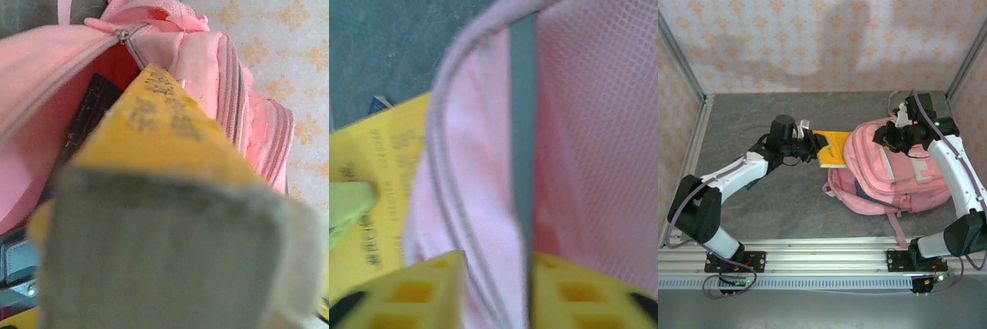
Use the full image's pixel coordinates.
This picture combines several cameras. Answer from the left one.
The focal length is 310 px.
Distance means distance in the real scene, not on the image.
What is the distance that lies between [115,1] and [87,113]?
0.609ft

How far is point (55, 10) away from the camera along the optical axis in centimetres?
30.7

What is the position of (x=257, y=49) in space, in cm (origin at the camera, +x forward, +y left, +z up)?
(65.0, -18.7, 23.3)

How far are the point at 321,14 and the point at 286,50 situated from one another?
0.085 m

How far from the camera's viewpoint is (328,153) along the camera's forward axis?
62.0 cm

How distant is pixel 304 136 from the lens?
63.1 centimetres

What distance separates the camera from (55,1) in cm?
30.4

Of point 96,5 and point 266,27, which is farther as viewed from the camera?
point 266,27

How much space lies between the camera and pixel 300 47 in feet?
2.059

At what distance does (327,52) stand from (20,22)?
56.1cm

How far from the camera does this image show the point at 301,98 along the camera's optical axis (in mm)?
630

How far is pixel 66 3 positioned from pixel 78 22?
28mm

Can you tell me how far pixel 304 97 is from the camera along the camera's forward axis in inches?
24.75

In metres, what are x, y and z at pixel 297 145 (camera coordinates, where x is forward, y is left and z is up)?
(0.635, -0.260, 0.037)

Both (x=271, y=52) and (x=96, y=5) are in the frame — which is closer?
(x=96, y=5)

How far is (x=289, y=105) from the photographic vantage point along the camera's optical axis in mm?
637

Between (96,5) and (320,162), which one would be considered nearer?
(96,5)
